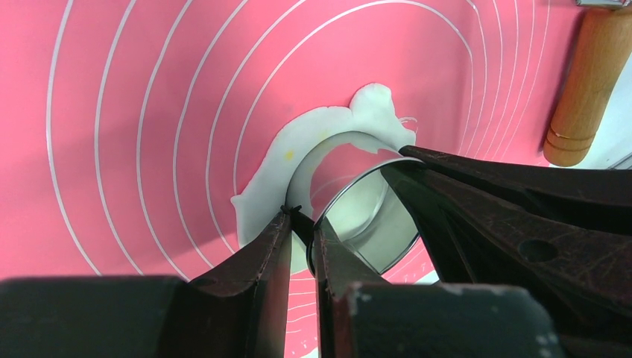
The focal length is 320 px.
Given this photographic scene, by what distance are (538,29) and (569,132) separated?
0.102 m

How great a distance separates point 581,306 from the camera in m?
0.078

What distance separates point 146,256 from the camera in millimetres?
127

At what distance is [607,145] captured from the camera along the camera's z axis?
0.328 metres

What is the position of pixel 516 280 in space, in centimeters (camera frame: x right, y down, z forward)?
(6.4, 3.1, 10.2)

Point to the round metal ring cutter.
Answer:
(350, 186)

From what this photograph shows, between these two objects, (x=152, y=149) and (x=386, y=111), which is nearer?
(x=152, y=149)

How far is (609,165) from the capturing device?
37.0 centimetres

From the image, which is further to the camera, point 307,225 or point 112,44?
point 307,225

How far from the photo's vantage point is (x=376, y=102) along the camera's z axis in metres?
0.141

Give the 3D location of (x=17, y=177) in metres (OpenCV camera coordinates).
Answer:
(-0.085, -0.001, 0.091)

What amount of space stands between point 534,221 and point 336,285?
7.0cm

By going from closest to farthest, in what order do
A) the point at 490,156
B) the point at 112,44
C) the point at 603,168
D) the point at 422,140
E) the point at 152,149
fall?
the point at 112,44, the point at 152,149, the point at 422,140, the point at 490,156, the point at 603,168

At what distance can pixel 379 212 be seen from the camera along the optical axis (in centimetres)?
17.7

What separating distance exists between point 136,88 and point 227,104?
0.091 feet

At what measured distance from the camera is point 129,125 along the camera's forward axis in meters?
0.098

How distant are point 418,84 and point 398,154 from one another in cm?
3.5

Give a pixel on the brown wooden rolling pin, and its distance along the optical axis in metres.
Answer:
(589, 82), 0.208 metres

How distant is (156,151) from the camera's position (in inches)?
4.21
